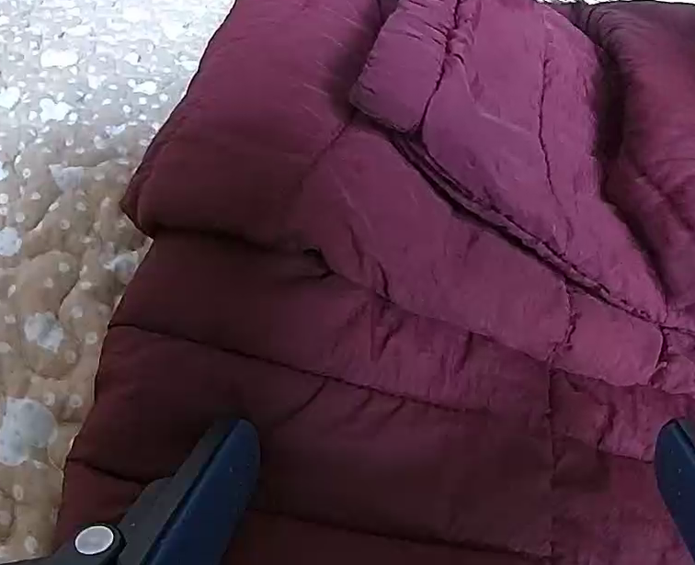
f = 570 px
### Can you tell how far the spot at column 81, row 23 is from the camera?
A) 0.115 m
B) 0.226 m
B

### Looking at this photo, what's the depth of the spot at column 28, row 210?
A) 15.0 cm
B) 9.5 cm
A

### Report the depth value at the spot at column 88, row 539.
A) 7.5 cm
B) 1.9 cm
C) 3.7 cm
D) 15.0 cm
A

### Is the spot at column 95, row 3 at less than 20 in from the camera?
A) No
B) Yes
B

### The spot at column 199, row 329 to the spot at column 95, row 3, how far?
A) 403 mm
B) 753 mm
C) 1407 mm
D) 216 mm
D

